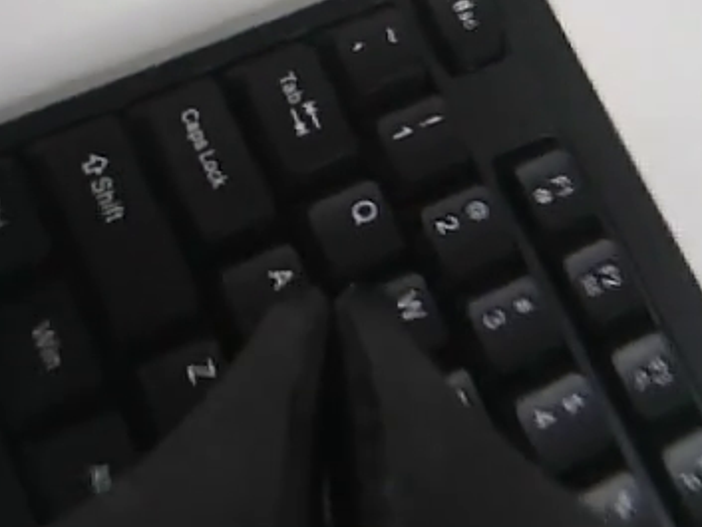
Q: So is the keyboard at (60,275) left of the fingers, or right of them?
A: left
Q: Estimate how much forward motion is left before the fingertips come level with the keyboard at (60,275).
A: 49 mm
